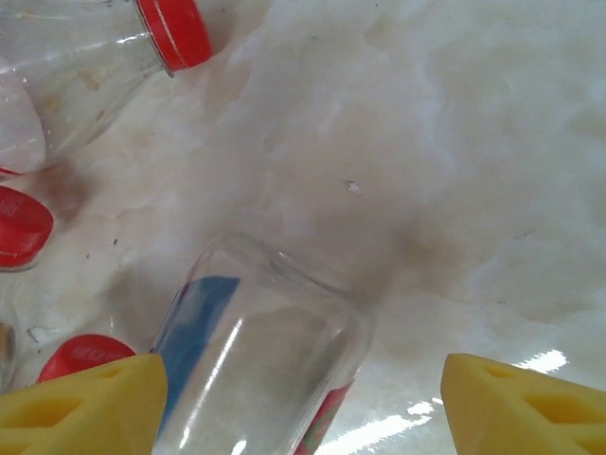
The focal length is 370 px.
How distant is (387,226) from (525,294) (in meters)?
0.052

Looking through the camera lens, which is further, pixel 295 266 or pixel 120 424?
pixel 295 266

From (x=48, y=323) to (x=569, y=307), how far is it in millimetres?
208

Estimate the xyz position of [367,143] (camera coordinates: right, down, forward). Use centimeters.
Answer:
(2.4, -3.2, 13.8)

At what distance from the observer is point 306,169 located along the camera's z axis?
142 millimetres

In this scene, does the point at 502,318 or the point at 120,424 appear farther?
the point at 502,318

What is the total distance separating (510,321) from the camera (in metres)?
0.127

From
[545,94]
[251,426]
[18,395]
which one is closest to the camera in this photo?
[18,395]

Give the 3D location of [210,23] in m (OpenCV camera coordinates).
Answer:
(-0.038, -0.085, 0.150)

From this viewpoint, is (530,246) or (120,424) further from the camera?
(530,246)

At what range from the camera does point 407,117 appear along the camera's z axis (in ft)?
0.442

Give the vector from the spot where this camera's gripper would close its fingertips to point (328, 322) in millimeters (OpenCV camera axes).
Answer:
(9, -1, 47)

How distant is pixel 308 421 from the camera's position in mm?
141

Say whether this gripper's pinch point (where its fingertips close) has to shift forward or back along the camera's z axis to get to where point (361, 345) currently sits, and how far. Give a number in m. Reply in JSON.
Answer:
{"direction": "forward", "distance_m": 0.044}

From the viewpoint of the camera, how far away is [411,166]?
0.441 ft

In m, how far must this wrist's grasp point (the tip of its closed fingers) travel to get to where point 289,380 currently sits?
0.054

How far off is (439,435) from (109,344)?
0.121m

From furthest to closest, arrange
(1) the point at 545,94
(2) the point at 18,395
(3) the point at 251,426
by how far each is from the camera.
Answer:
(3) the point at 251,426 → (1) the point at 545,94 → (2) the point at 18,395

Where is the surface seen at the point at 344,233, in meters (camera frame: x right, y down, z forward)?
(0.015, 0.001, 0.139)

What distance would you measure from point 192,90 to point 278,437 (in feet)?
0.467

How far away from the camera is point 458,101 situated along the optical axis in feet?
0.431

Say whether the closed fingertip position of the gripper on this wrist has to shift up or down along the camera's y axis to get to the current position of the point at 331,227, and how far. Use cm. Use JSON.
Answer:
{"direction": "up", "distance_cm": 3.7}

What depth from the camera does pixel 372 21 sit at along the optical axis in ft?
0.451

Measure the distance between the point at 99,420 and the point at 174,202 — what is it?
0.101 m

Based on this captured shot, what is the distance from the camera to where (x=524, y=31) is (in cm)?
12.7

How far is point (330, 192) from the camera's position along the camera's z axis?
0.460ft

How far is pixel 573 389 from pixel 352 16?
134 millimetres
